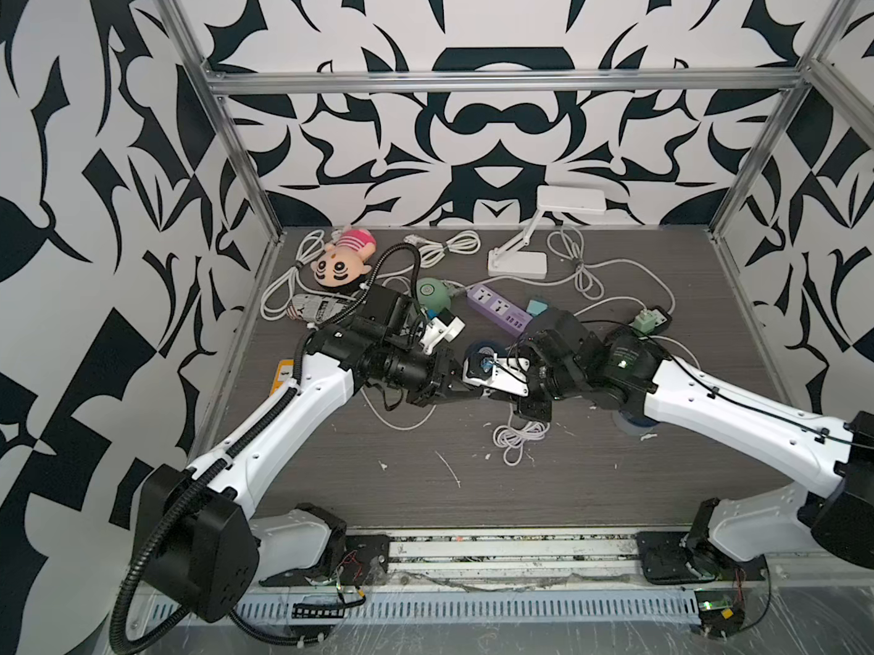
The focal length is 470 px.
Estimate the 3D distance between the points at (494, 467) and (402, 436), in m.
0.182
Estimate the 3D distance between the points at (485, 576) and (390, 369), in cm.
38.5
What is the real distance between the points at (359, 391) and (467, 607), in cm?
41.6
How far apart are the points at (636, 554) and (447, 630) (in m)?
0.322
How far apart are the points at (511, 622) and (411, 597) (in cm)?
15.6
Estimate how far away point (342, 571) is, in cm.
73.6
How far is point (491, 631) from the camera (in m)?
0.697
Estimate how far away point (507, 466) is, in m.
0.833
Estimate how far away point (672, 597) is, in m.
0.725
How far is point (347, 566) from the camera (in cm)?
74.0
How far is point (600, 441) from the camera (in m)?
0.877
